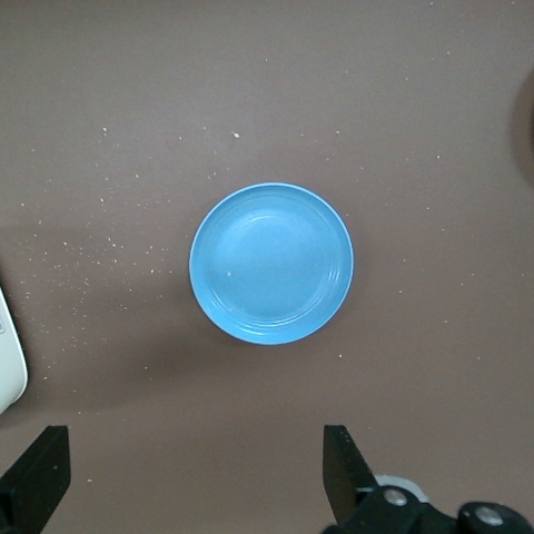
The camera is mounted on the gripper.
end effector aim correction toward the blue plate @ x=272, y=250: right: 67 millimetres, then up: 55 millimetres
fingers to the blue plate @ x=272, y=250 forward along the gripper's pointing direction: 374 millimetres
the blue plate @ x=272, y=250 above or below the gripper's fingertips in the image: above
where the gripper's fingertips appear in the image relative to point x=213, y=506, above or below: above
